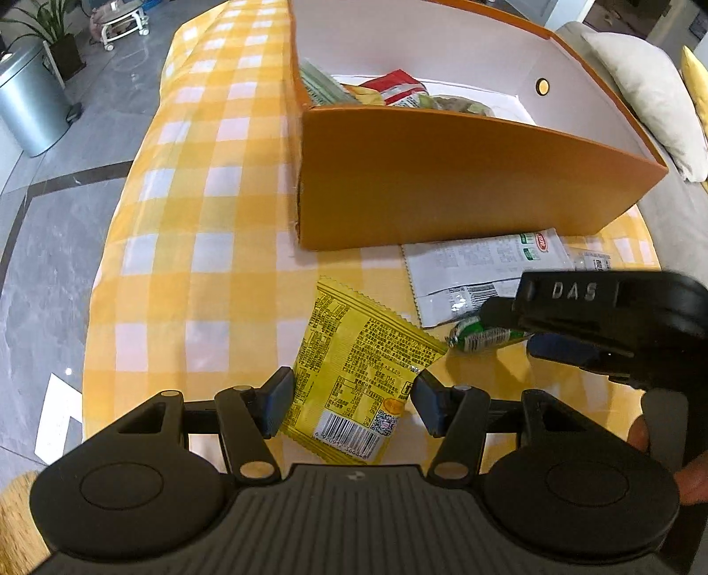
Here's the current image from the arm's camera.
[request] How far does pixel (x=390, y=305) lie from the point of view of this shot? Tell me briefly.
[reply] I'd estimate 0.210 metres.
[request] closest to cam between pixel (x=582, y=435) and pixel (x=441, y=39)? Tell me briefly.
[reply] Closer: pixel (x=582, y=435)
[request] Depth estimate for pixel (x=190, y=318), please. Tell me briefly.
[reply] 0.185 metres.
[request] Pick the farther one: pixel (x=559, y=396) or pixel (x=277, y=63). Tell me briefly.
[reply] That's pixel (x=277, y=63).
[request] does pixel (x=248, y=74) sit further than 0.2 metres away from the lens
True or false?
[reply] True
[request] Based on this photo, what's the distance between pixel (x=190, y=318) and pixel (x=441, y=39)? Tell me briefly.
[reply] It's about 0.343 metres.
